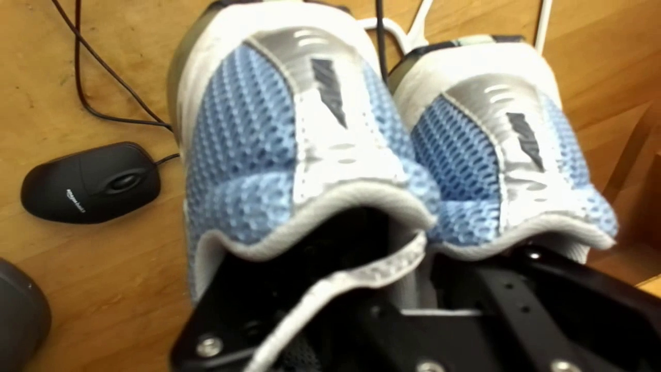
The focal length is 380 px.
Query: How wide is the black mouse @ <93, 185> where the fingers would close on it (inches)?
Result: Approximately 2.3 inches
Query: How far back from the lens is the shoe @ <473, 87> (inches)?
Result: Approximately 5.5 inches
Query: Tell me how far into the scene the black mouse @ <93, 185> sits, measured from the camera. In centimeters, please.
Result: Approximately 29.4 centimeters
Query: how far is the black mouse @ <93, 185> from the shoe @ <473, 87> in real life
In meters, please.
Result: Approximately 0.286 meters
